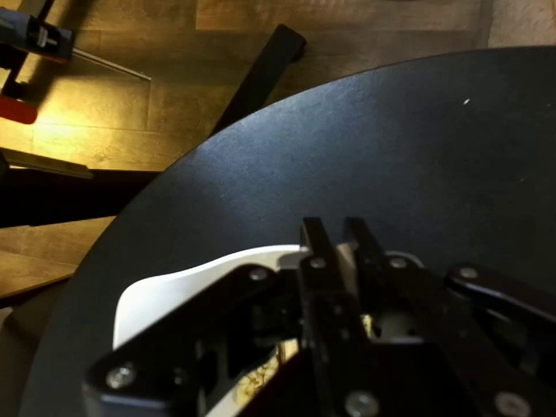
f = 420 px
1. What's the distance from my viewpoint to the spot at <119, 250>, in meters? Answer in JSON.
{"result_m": 0.480}
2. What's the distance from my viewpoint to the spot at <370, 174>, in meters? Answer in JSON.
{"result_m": 0.403}
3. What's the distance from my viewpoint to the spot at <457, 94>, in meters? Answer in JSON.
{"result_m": 0.382}
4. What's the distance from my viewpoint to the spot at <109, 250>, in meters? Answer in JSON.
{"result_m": 0.483}
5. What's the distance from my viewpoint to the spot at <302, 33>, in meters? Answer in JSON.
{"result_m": 1.187}
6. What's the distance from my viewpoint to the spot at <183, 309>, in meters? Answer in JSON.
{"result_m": 0.105}
